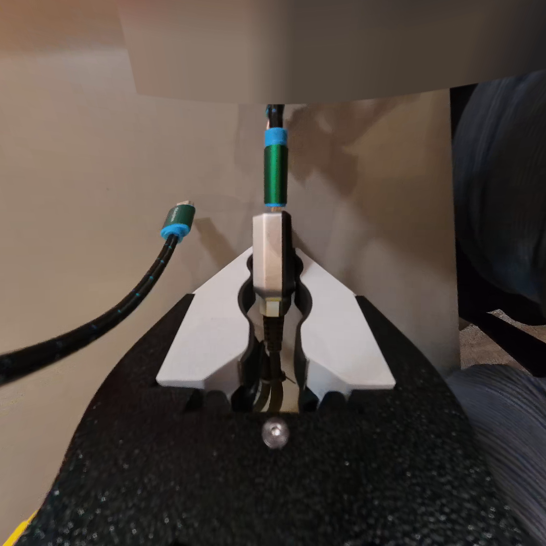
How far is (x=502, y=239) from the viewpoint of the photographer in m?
0.245

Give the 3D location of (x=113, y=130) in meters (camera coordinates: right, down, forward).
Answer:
(-0.115, -0.102, 0.165)

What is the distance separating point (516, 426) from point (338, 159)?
233 mm

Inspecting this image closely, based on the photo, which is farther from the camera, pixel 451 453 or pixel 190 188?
pixel 190 188

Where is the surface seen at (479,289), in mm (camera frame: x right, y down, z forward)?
(300, 24, 332)

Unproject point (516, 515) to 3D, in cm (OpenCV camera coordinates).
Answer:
(14.1, 14.1, 13.3)

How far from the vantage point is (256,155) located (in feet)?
0.573

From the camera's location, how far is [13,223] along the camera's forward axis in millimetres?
177

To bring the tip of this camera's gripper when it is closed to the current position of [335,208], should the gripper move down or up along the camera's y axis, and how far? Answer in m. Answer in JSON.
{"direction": "up", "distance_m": 0.038}

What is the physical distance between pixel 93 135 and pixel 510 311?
1.765 ft

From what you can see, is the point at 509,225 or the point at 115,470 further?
the point at 509,225

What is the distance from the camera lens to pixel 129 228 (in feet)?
0.602

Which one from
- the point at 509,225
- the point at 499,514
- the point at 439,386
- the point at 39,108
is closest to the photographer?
the point at 499,514

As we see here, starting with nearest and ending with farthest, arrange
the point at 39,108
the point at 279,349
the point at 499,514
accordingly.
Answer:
the point at 499,514
the point at 279,349
the point at 39,108

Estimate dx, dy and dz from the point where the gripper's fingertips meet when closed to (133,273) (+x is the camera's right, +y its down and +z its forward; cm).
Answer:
(-11.8, 1.6, 4.1)

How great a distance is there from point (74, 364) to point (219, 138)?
23.7 cm

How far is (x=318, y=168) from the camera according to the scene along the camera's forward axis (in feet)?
0.589

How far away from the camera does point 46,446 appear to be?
0.762ft

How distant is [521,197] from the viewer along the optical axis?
21.5 cm

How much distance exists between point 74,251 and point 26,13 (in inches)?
6.01

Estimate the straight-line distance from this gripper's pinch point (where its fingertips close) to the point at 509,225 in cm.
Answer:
25.5

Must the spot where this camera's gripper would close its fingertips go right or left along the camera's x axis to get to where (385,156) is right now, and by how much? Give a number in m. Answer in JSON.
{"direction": "right", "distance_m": 0.088}

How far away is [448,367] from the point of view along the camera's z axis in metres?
0.235

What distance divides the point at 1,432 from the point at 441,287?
446mm

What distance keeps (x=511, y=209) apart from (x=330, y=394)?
0.954ft

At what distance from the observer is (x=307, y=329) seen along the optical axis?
79mm
